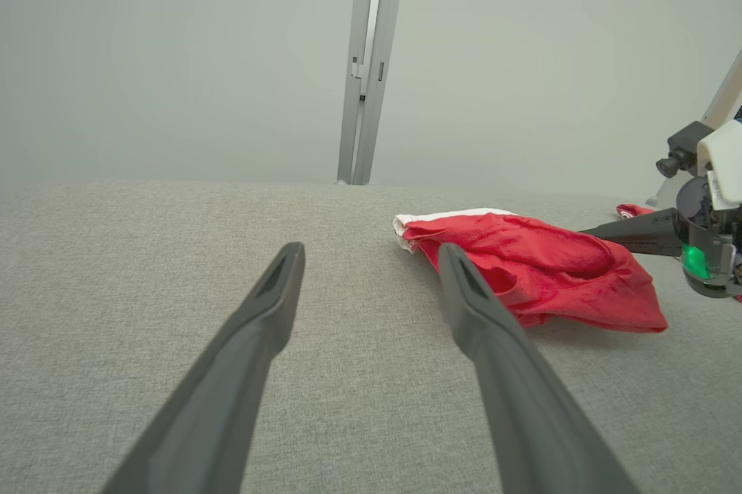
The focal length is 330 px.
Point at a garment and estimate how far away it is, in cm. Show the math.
Position in the image: (561, 273)
Endpoints: (399, 234), (660, 311)
Apparent size = √((660 − 399)² + (311 − 234)²) = 272 px
True size ≈ 20.6 cm
Distance from the camera = focal length × true size ÷ apparent size = 330 × 20.6 ÷ 272 = 25.0 cm
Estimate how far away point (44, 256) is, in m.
0.267
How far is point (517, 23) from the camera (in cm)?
66.8
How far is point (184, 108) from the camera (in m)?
0.645
